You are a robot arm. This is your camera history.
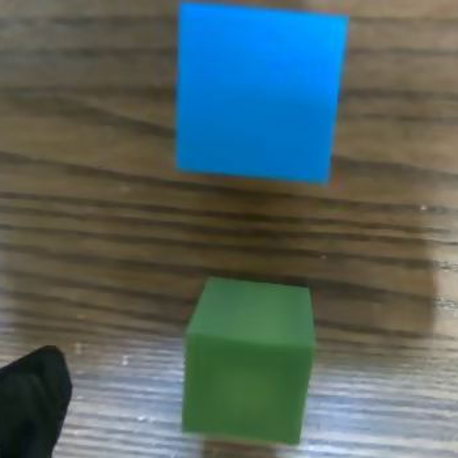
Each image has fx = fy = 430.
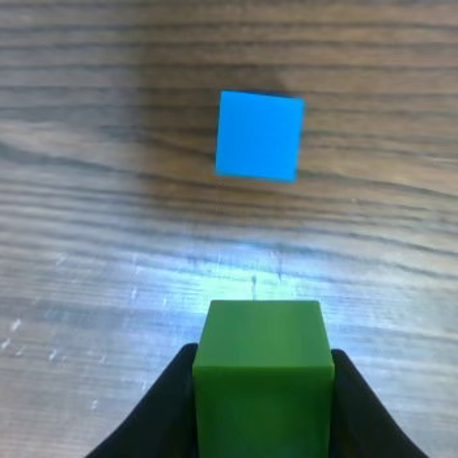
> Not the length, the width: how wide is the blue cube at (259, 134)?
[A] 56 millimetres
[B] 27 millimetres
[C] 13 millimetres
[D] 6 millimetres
[B]
